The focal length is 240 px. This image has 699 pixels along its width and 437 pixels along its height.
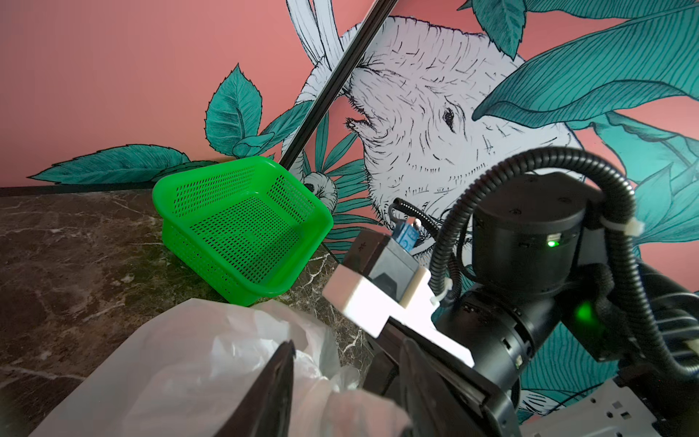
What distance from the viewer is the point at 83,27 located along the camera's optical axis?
1.028 ft

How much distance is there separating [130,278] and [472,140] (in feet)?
2.41

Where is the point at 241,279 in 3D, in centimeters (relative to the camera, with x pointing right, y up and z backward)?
(-15.1, -9.4, -36.4)

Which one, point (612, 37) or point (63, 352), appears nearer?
point (63, 352)

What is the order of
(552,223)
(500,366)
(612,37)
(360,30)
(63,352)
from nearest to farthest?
(552,223) < (500,366) < (63,352) < (612,37) < (360,30)

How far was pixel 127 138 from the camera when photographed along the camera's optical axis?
0.44 meters

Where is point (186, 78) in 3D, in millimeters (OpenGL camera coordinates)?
(-286, 228, -448)

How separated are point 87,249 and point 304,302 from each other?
0.37m

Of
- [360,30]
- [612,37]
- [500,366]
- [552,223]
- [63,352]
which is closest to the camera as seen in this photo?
[552,223]

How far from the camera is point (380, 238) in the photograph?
0.438 ft

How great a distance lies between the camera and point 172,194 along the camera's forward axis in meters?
0.42

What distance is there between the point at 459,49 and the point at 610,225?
61.8 centimetres

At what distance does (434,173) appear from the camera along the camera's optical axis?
661 mm

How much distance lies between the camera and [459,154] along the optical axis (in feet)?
2.06

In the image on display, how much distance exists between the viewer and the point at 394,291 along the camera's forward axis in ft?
0.44

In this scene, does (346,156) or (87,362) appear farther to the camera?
(346,156)

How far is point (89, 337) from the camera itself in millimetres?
291

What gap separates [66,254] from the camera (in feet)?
1.09

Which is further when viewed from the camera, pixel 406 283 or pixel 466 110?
pixel 466 110

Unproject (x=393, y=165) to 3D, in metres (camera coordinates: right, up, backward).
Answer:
(0.143, 0.126, -0.707)

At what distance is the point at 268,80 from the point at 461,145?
49.9cm

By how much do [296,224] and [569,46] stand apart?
0.73m

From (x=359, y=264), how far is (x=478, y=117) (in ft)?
2.03
